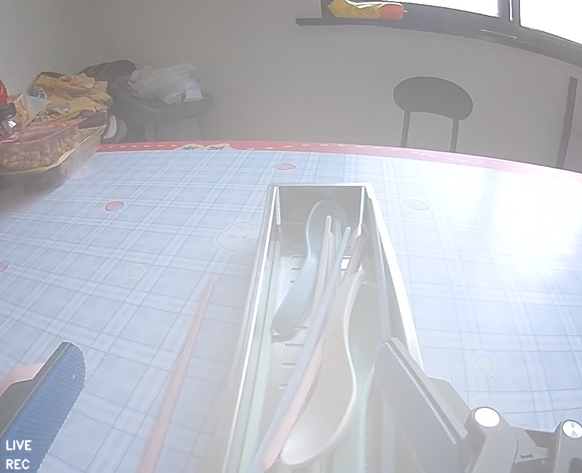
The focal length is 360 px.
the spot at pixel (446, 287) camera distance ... 11 inches
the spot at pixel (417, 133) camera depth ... 45 inches
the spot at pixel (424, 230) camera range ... 13 inches
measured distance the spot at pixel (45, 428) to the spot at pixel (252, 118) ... 50 inches
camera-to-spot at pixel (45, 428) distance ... 3 inches
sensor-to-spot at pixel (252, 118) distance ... 49 inches
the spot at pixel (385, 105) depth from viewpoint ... 45 inches
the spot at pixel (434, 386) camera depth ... 3 inches
